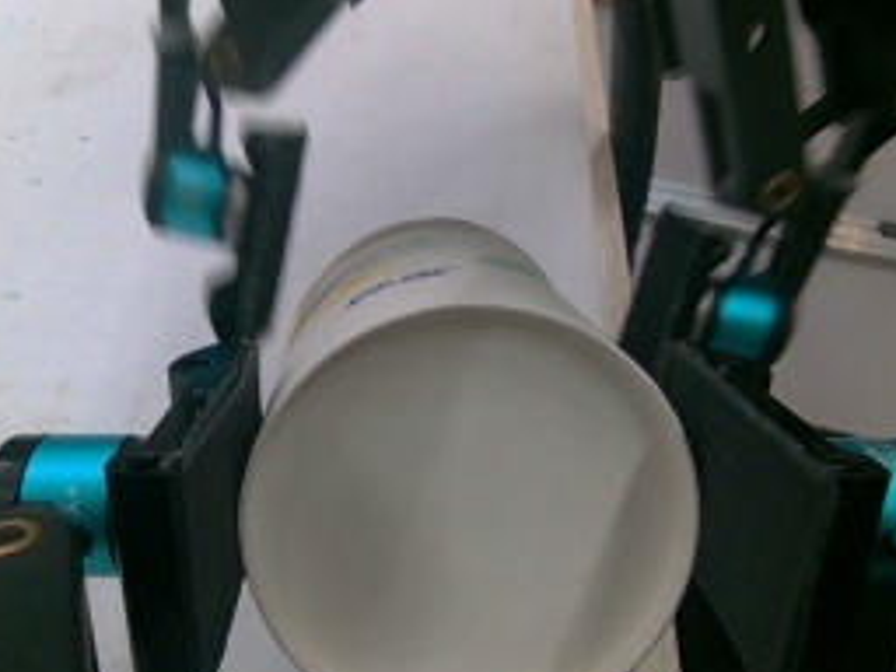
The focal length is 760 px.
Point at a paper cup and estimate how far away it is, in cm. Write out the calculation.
Position in the image: (470, 481)
Endpoints: (290, 658), (607, 341)
Span in the image = √((607 - 290)² + (658 - 341)²) = 448 px
True span ≈ 5.0 cm
Distance = focal length × true span / span in the image = 760 × 5.0 / 448 = 8.5 cm
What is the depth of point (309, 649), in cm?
8.7
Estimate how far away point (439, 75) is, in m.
0.329
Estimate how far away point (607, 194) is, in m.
0.293
